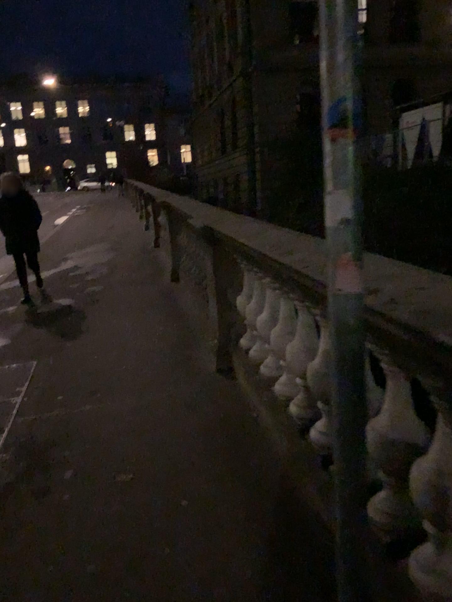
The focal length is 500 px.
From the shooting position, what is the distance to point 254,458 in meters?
2.47

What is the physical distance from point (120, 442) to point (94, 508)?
0.54 metres

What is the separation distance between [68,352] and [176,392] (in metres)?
1.39

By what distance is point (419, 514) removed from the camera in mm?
1346

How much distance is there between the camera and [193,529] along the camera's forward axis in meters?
2.02

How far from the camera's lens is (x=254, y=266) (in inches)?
106

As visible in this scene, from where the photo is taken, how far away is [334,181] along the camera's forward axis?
0.97 m

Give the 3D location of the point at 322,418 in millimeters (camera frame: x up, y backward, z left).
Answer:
(-495, -1988, -388)

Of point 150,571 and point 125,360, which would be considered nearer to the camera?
point 150,571

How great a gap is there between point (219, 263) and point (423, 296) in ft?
7.87

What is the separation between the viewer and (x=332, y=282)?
3.45 feet

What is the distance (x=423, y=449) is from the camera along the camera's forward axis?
4.64ft

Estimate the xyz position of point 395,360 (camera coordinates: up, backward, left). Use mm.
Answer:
(-183, -1396, -476)

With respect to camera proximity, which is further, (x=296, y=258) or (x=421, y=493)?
(x=296, y=258)

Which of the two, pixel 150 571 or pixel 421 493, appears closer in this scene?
pixel 421 493

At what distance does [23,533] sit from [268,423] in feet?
4.11

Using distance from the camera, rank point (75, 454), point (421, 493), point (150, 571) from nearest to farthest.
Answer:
point (421, 493) < point (150, 571) < point (75, 454)

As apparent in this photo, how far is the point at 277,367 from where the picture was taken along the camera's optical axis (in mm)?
2637

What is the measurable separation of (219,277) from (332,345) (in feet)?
8.25

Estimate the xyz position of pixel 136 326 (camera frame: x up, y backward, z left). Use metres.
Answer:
(-0.31, -4.76, 0.84)

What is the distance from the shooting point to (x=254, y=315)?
2928 mm

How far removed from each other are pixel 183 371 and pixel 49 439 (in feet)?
3.58

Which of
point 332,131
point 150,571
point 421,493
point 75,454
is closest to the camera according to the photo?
point 332,131
